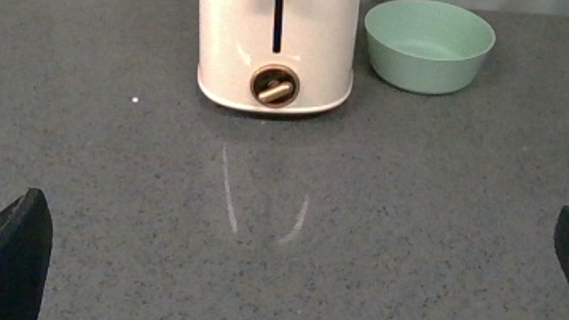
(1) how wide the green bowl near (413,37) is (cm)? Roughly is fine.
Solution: The green bowl near (413,37) measures 11 cm across.
